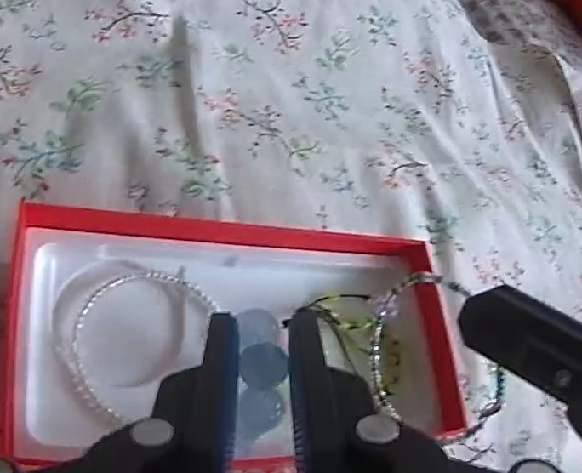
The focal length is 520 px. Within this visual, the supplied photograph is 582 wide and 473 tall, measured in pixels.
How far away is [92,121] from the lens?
0.851ft

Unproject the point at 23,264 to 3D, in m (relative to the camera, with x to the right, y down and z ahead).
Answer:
(-0.096, 0.011, 0.172)

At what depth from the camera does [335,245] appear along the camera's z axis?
22.9cm

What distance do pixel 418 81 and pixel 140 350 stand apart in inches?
13.70

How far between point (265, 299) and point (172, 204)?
76mm

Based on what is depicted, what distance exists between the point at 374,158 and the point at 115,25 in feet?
0.641

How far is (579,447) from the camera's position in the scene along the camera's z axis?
31.4 centimetres

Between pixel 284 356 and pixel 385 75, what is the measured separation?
1.155 ft

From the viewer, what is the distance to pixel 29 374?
15.8 cm

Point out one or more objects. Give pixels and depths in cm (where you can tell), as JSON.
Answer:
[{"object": "blue bracelet", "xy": [261, 357]}, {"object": "red box", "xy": [227, 235], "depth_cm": 20.8}, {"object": "pearl bracelet", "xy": [114, 339]}]

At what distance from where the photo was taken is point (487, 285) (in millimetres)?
346

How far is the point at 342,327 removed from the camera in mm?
222

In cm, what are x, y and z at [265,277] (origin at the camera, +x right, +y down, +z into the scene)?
(-1.1, 1.7, 21.8)

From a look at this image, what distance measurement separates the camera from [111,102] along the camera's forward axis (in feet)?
0.891

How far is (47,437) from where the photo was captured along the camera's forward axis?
153mm

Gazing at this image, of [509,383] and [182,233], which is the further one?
[509,383]

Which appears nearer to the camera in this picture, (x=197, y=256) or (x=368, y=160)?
(x=197, y=256)

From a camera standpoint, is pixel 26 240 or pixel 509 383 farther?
pixel 509 383
